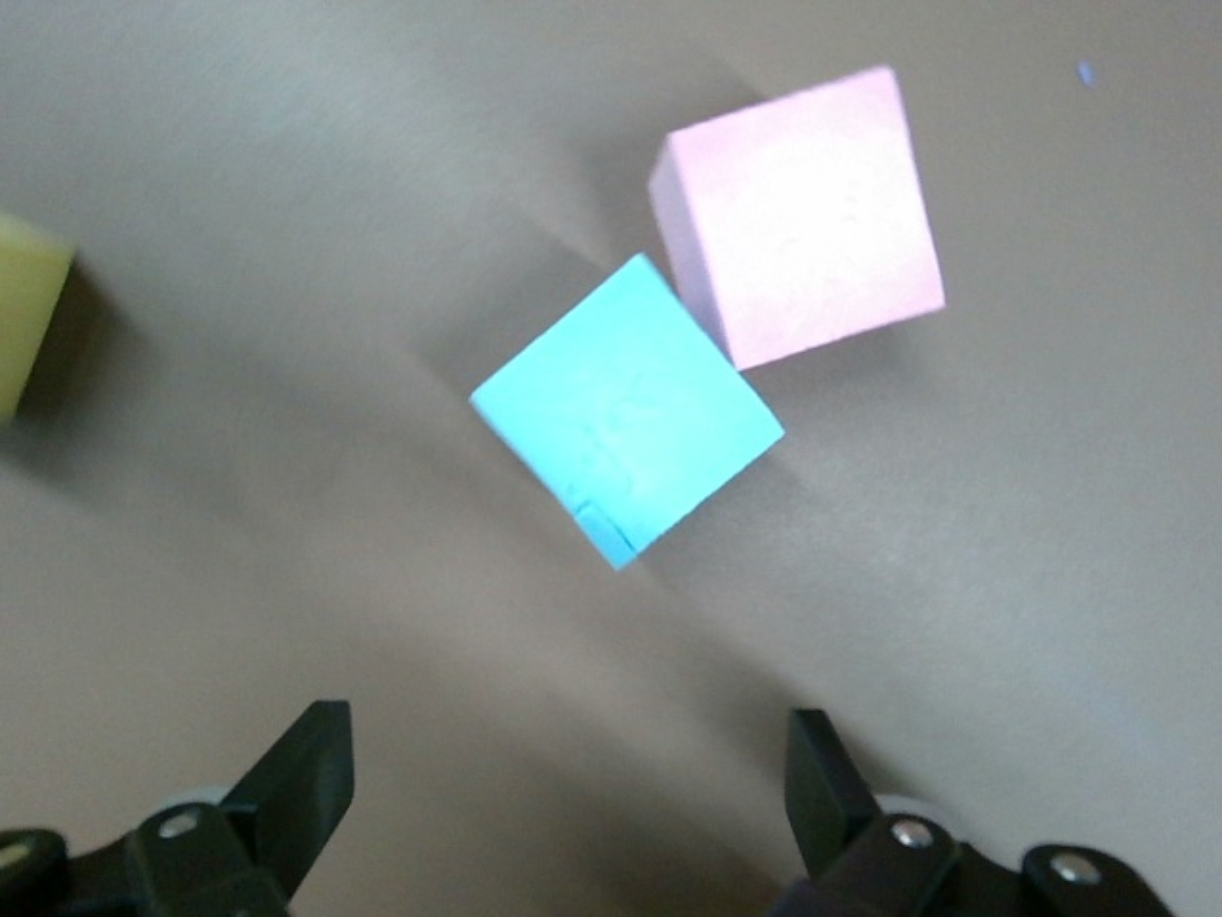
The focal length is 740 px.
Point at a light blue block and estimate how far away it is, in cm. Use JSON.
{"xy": [625, 409], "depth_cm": 19.6}
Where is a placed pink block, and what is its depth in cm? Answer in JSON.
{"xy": [787, 199], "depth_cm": 19.0}
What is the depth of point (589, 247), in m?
0.25
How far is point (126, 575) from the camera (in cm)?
25.2
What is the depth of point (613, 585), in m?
0.26
